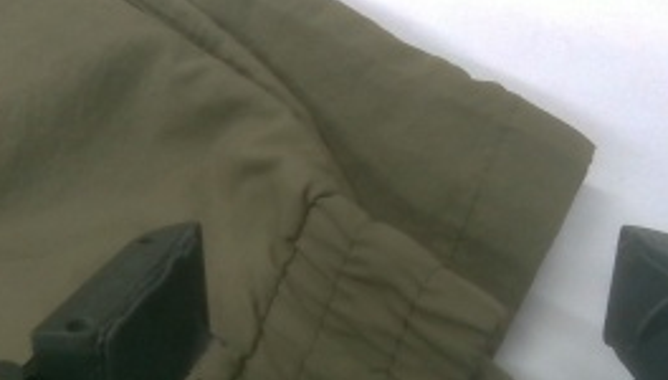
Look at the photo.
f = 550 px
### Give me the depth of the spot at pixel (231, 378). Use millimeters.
Around 123mm.

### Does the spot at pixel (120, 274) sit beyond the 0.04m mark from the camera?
Yes.

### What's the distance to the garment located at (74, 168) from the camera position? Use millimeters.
Around 175mm.

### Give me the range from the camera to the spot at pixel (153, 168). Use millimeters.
Around 167mm.

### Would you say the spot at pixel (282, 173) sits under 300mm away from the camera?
Yes.

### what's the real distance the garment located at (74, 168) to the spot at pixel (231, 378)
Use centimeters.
Around 9.2cm.

